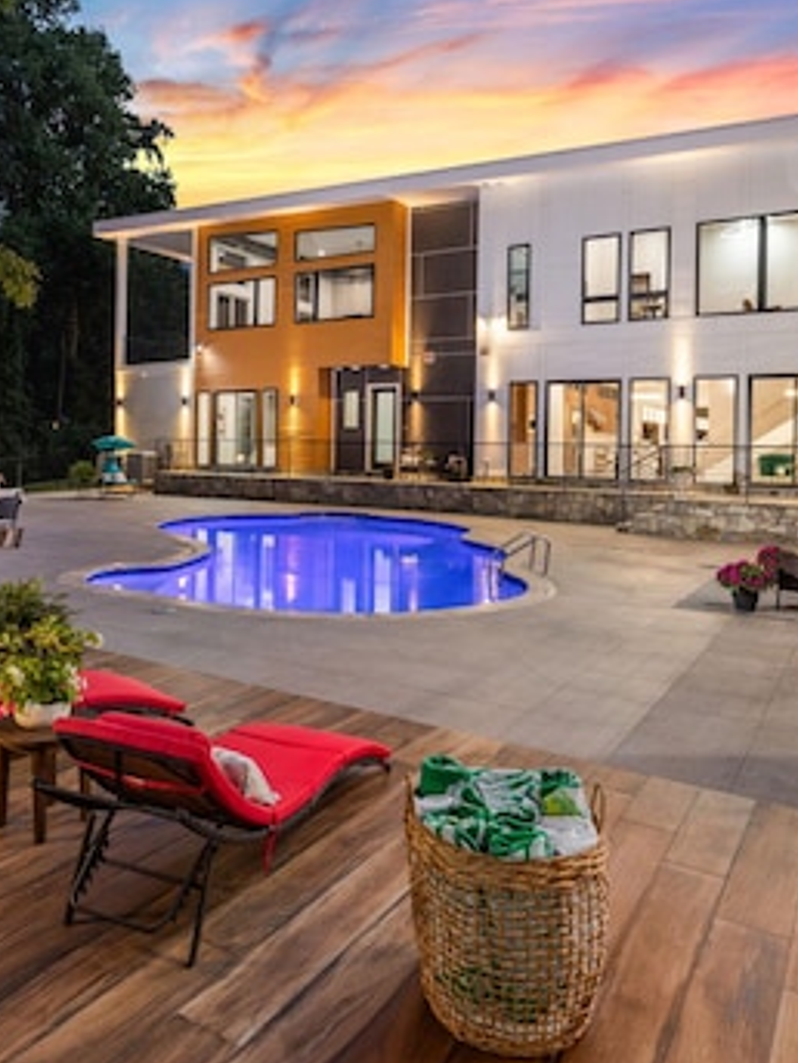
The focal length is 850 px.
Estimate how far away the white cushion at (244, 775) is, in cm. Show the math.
Edge pixels: (218, 744), (273, 806)
Actual size ≈ 34.5 cm
Apparent size = √((273 − 218)² + (806 − 744)²) = 83 px
Depth = focal length × actual size ÷ apparent size = 850 × 34.5 ÷ 83 = 353.3 cm
